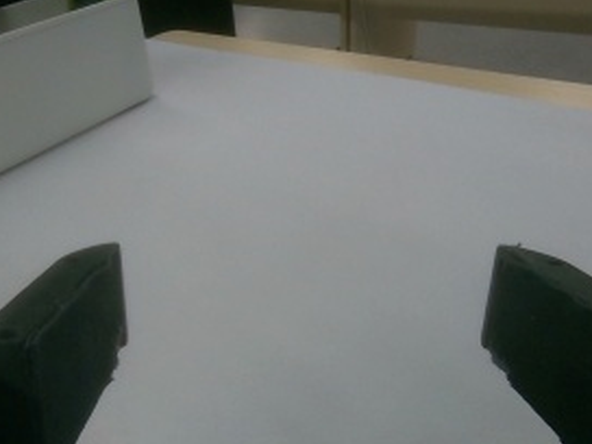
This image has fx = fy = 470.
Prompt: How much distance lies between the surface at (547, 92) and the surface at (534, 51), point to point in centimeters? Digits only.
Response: 155.6

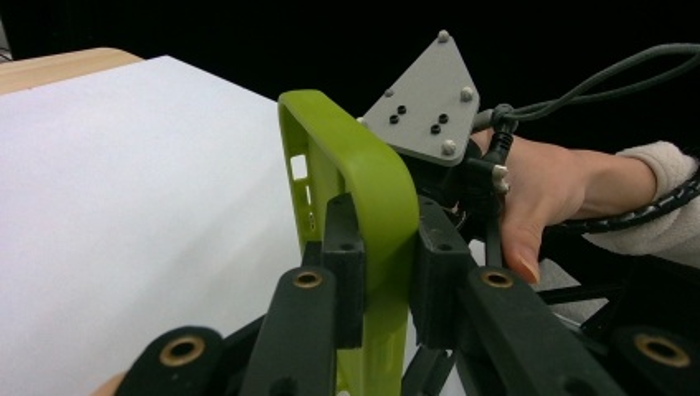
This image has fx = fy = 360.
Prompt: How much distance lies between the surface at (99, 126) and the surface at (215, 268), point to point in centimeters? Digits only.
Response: 21.1

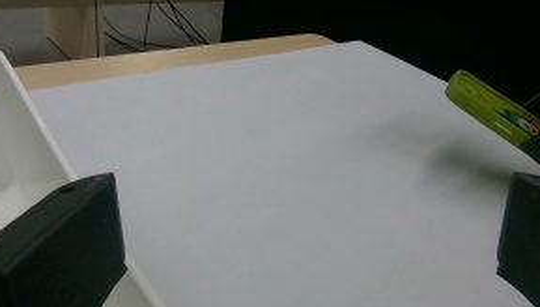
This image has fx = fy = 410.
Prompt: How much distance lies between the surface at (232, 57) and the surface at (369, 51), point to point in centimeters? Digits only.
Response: 23.5

